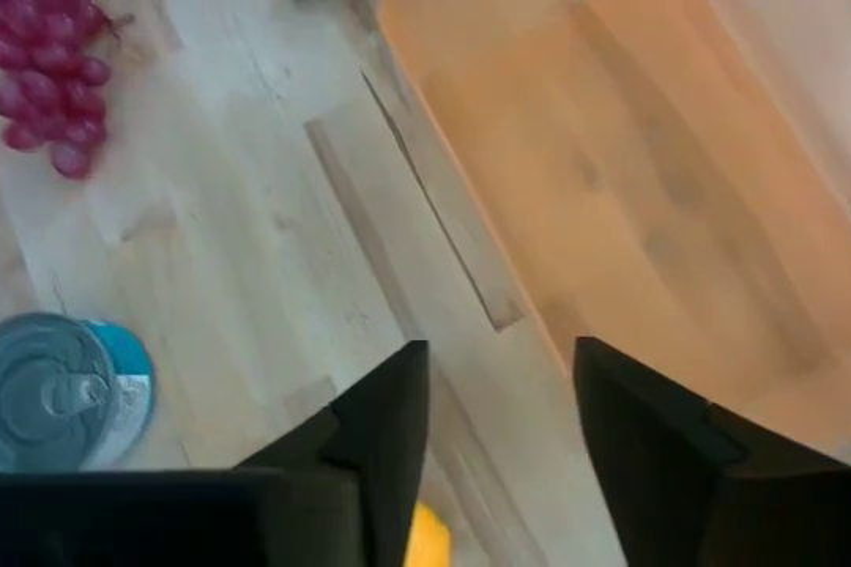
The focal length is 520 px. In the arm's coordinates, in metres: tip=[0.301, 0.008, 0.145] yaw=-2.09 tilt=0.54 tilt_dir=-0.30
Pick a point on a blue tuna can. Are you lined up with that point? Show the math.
Blue tuna can: at (59, 370)
Going straight down, the gripper lands at: (522, 364)
Offset right in the image ≈ -0.225 m
Offset up in the image ≈ -0.005 m
Image right, in the arm's axes = (cos(yaw), sin(yaw)) = (cos(-2.09), sin(-2.09)) = (-0.496, -0.868)
Image up, in the arm's axes = (-sin(yaw), cos(yaw)) = (0.868, -0.496)
Move = offset right × image right + offset up × image up = -0.225 × (-0.496, -0.868) + (-0.005) × (0.868, -0.496) = (0.107, 0.198) m
New position = tip + move = (0.301, 0.008) + (0.107, 0.198) = (0.408, 0.206) m
Length of the move = √(0.107² + 0.198²) = 0.225 m
Lined up (within 0.02 m)? 0.225 ≥ 0.02, so no
